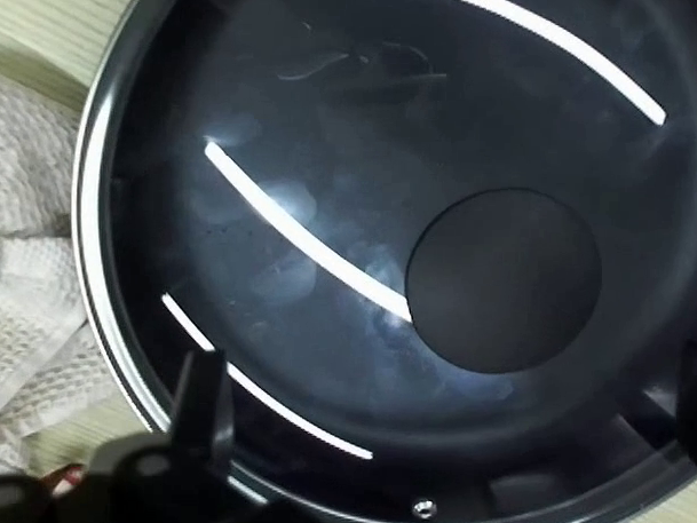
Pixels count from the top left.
What's the distance from my viewpoint to the spot at (218, 64)?
Around 33.6 cm
Is the spot at (262, 197) in front of the spot at (93, 224), as seen from the camera? (Y/N)
N
Find out if the spot at (322, 134) is farther than 28 cm from the camera
(Y/N)
Y
distance camera the spot at (42, 309)
Around 31.8 cm
What's the spatial distance between the spot at (262, 197) and the spot at (174, 159)?
Around 4.0 cm
